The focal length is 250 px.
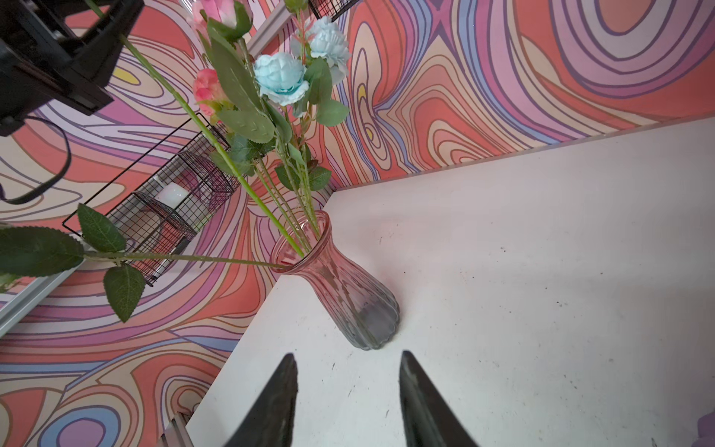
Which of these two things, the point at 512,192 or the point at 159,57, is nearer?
the point at 512,192

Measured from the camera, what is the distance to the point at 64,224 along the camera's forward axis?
0.486m

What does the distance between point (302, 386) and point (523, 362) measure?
33.9 centimetres

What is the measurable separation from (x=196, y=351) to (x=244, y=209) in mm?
366

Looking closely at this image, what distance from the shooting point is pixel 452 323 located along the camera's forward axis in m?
0.362

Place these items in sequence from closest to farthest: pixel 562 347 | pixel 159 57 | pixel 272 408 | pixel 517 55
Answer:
pixel 272 408
pixel 562 347
pixel 517 55
pixel 159 57

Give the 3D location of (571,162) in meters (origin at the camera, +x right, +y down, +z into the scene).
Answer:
(0.389, -0.096, 0.423)

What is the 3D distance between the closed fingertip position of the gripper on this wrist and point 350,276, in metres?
0.256

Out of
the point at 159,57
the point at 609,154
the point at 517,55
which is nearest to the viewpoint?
the point at 609,154

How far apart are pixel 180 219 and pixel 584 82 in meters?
0.744

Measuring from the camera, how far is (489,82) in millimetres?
479

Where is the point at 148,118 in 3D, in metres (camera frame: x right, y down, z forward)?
(-0.454, -0.229, 0.583)

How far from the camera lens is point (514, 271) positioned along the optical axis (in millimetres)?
359

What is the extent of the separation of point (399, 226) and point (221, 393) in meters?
0.528

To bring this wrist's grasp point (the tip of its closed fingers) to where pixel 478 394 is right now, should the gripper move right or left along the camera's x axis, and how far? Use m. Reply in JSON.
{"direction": "right", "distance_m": 0.160}

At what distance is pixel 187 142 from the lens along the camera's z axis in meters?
0.603

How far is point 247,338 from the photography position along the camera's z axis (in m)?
0.627

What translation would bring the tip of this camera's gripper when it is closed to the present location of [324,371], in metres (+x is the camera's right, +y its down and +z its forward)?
(-0.030, 0.191, 0.341)

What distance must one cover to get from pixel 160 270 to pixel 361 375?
0.412m

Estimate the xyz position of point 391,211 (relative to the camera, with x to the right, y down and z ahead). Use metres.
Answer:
(0.121, -0.026, 0.625)

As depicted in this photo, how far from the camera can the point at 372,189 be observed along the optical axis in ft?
2.481

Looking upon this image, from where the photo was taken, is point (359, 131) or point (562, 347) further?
point (359, 131)

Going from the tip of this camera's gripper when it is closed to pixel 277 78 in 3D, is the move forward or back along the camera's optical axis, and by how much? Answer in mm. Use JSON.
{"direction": "forward", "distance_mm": 167}

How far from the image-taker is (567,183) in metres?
0.401

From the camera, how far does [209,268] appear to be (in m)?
0.667

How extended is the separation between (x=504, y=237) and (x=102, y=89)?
0.524m

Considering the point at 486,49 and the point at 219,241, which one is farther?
the point at 219,241
